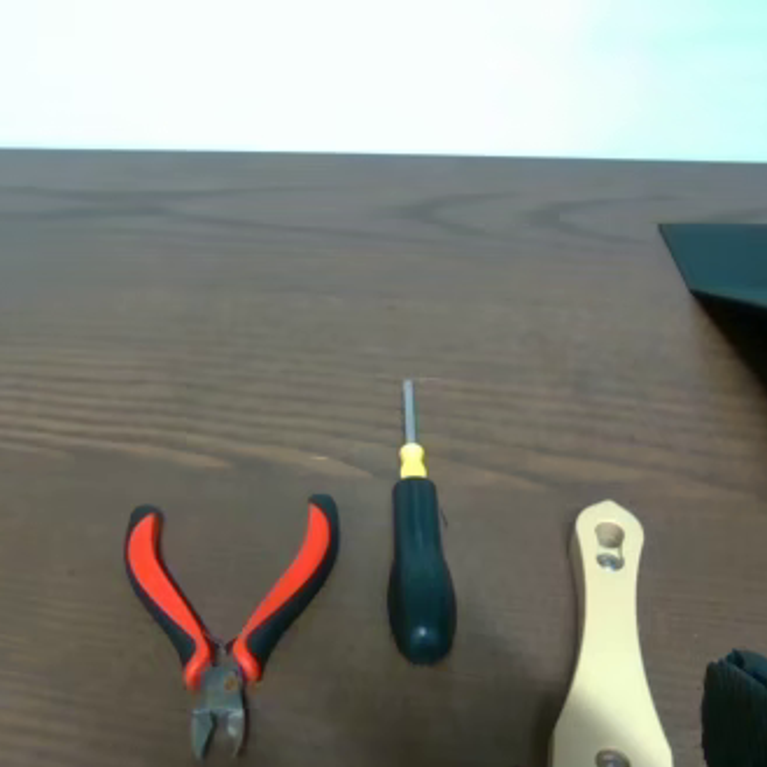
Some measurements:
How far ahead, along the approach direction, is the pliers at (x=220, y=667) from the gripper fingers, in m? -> roughly 0.122 m
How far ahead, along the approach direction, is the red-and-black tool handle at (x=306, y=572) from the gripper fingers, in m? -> roughly 0.159 m
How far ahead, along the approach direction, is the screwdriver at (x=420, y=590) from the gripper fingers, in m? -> roughly 0.141 m
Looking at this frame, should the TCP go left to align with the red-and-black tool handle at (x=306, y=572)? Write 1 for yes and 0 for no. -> 1
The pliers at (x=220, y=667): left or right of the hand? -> left
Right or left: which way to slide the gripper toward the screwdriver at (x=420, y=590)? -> right
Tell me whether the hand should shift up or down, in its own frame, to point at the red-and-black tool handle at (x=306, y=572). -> down
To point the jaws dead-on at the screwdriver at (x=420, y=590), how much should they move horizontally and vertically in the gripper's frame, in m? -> 0.028 m right / 0.098 m down
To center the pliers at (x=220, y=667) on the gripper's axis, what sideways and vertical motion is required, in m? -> 0.040 m left / 0.115 m down
